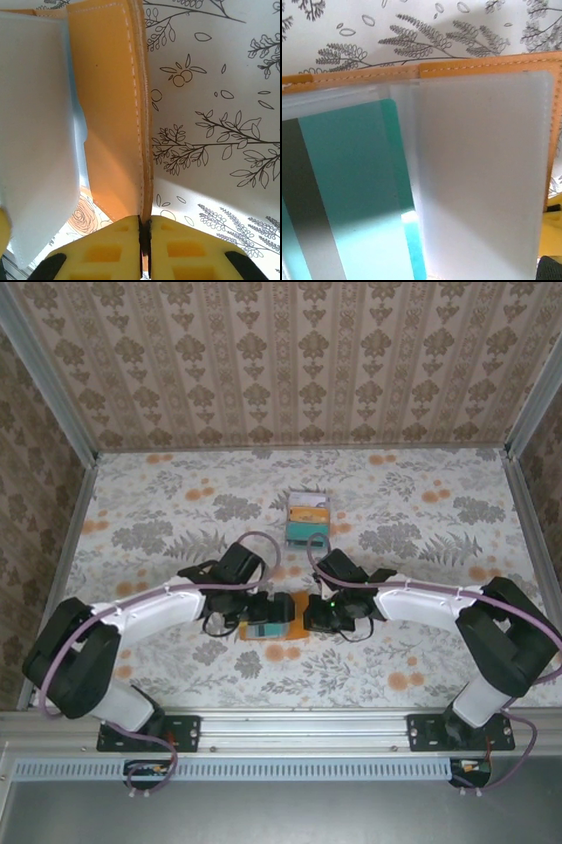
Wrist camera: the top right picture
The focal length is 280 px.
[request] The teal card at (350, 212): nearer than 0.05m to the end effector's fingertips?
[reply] Yes.
